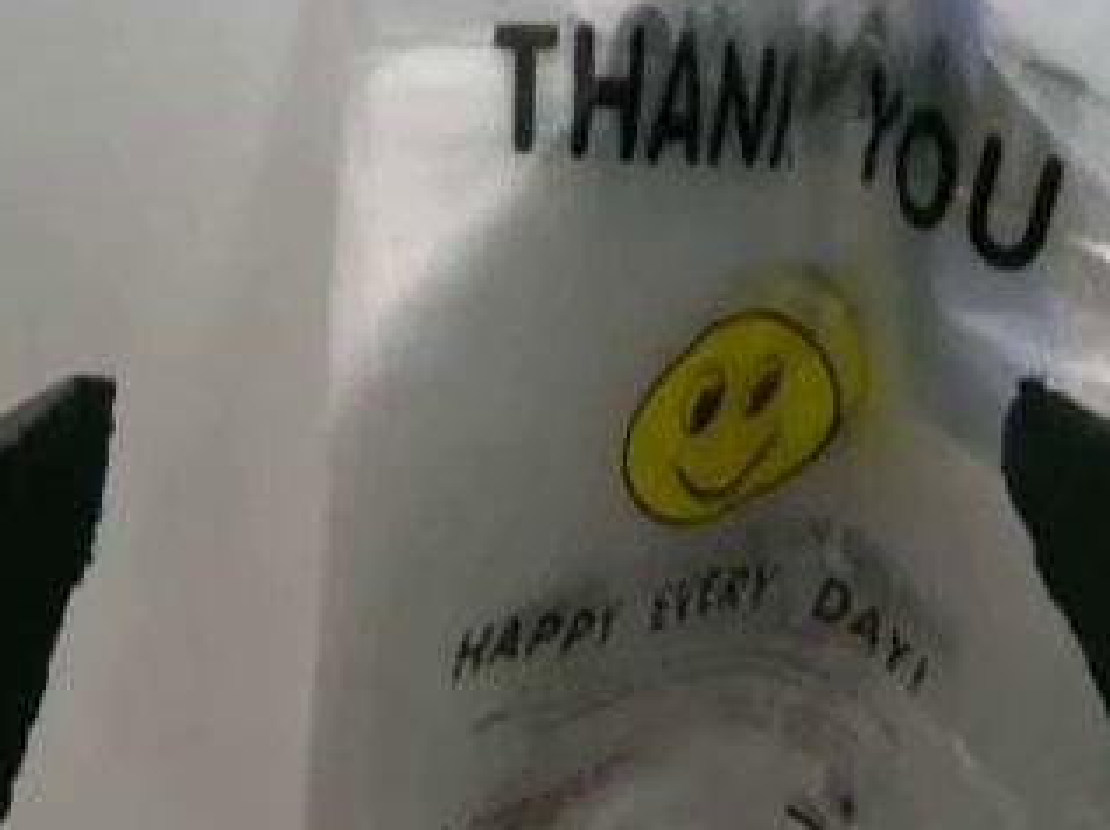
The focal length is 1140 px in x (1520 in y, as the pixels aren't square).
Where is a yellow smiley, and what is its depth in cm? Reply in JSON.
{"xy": [765, 390], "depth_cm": 41.2}
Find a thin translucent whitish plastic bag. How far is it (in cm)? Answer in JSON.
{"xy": [758, 145], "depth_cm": 37.2}
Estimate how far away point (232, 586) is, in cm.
43.1
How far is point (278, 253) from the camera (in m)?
0.40
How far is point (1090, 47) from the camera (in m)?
0.34
